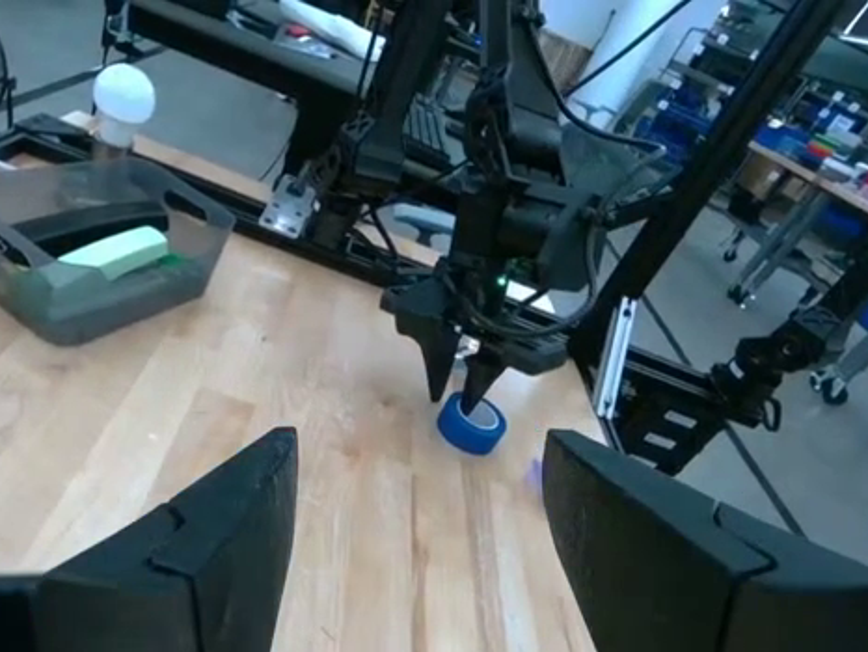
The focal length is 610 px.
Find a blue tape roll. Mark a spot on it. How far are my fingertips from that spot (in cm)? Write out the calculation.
Where the fingertips would meet: at (416, 447), depth: about 11.0 cm
Blue tape roll: at (474, 434), depth: about 54.3 cm
Forward = object depth - fingertip depth = 54.3 - 11.0 = 43.3 cm
Right of the fingertips: about 9.2 cm
Down from the fingertips: about 6.5 cm
Total distance = sqrt(forward^2 + right^2 + down^2) = sqrt(43.3^2 + 9.2^2 + 6.5^2) = 44.7 cm
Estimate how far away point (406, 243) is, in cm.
84.7
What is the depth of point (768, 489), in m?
2.497
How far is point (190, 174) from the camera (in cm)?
75.0
